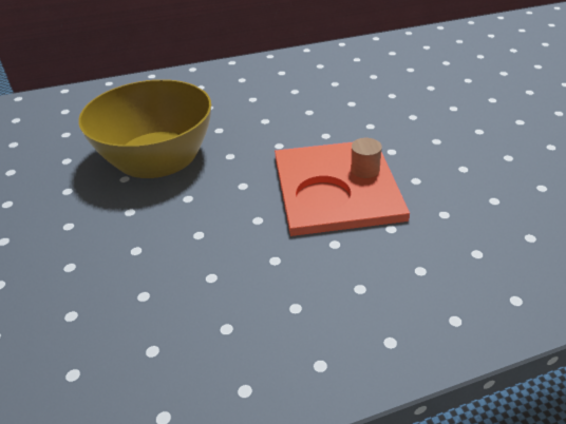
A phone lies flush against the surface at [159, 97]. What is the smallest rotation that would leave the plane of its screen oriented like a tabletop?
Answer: 70 deg
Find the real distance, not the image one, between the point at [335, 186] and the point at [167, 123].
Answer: 213 mm
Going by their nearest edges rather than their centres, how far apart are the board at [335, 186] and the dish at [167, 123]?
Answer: 72 mm
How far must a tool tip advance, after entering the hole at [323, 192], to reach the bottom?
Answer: 8 mm
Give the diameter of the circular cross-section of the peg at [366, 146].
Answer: 29 mm
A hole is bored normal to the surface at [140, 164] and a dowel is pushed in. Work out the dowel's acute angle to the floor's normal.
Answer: 66 deg
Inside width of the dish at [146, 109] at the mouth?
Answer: 126 mm
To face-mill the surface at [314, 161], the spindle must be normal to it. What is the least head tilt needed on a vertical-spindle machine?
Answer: 0 deg
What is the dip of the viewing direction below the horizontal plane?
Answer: 41 deg
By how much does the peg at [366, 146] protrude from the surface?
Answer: 28 mm
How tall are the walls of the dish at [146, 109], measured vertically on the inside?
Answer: 52 mm
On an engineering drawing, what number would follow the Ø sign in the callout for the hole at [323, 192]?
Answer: 52 mm
